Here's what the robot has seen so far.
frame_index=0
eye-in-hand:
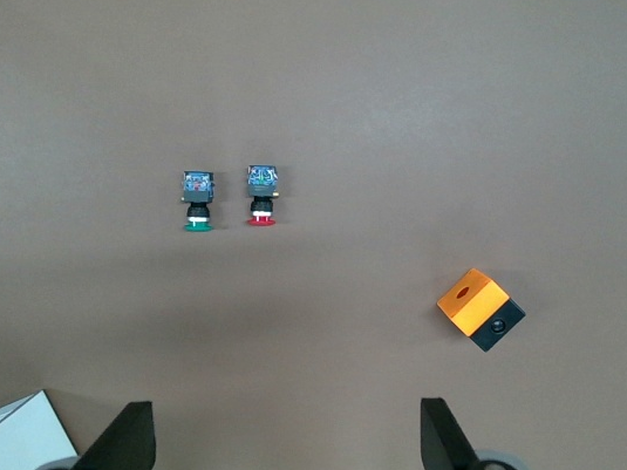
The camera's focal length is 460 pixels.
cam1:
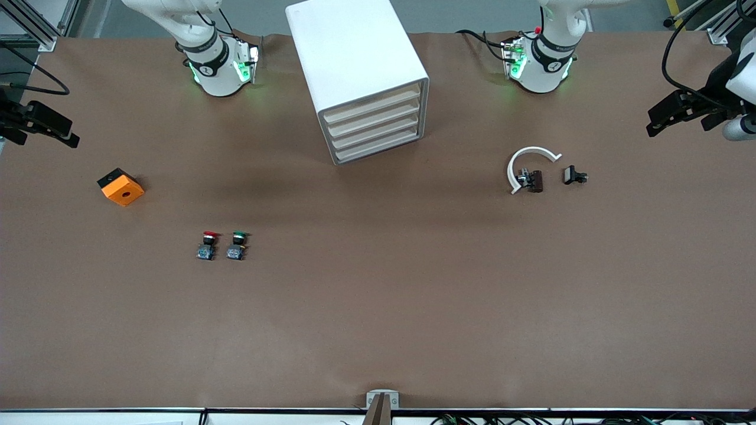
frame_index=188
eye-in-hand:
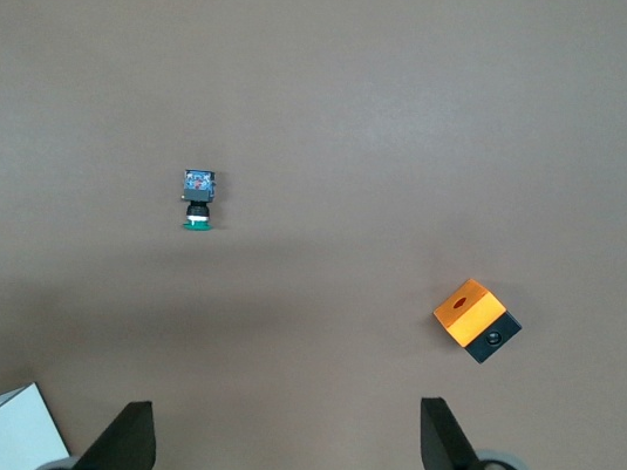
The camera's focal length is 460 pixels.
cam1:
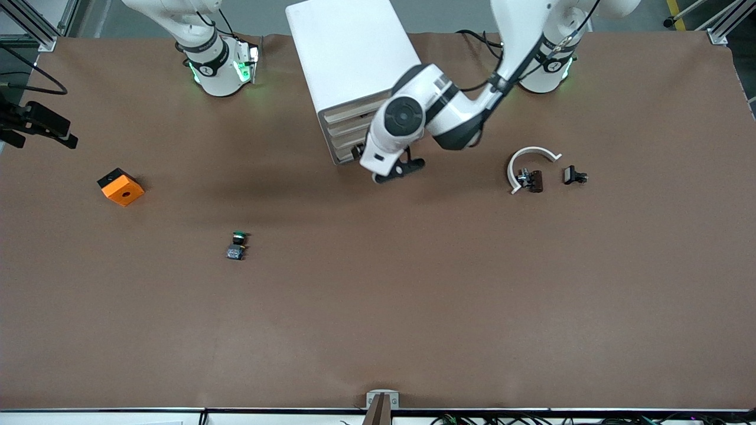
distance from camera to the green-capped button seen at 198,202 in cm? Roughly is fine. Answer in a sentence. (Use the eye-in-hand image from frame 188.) The green-capped button seen at 198,202 appears at a camera distance of 60 cm.
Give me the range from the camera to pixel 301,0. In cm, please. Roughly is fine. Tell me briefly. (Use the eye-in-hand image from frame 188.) The camera sees pixel 301,0 at a depth of 58 cm.
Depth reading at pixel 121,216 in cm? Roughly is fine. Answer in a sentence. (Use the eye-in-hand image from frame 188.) Relative to the camera, pixel 121,216 sits at a depth of 63 cm.
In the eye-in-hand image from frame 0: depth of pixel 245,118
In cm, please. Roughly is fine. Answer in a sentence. From the look of it, pixel 245,118 is 60 cm from the camera.
